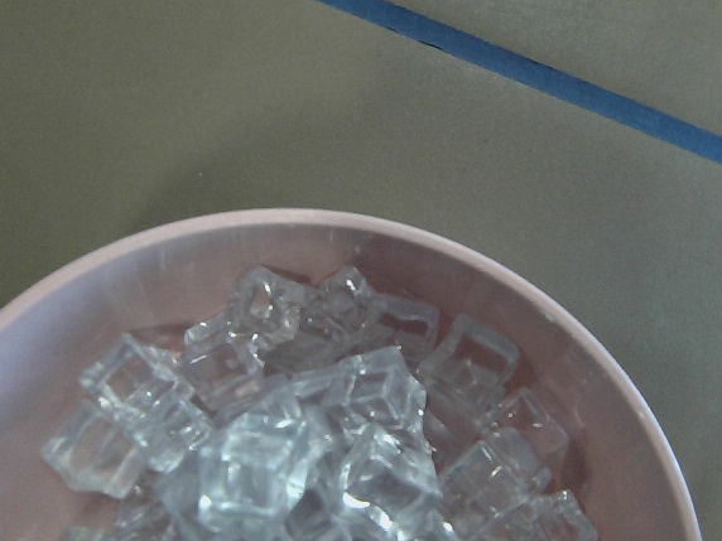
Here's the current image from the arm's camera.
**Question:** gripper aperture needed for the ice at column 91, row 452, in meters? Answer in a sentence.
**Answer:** Side to side, the width of the ice at column 91, row 452 is about 0.028 meters.

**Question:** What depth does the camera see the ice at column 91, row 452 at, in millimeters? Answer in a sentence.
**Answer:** The depth of the ice at column 91, row 452 is 183 millimeters.

